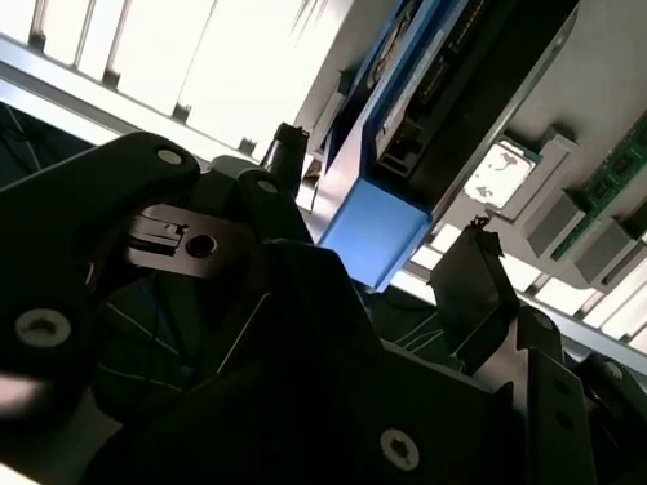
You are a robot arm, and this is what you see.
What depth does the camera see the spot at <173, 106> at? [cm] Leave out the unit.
27.9
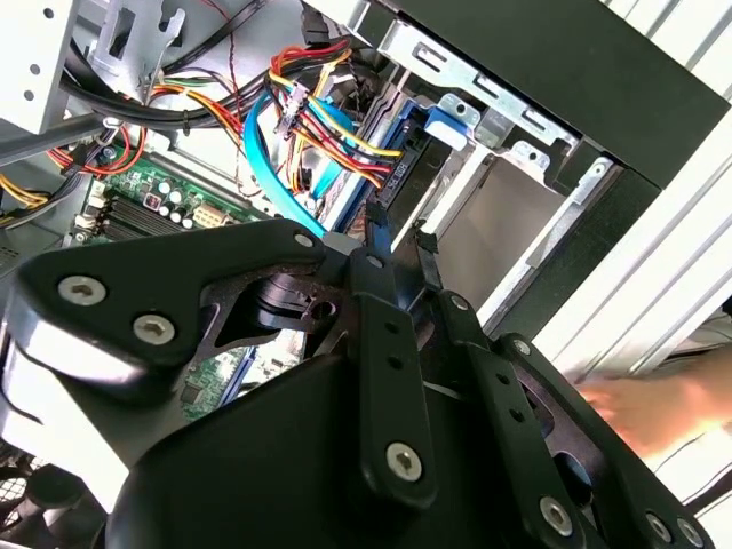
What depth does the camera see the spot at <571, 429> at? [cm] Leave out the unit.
10.1
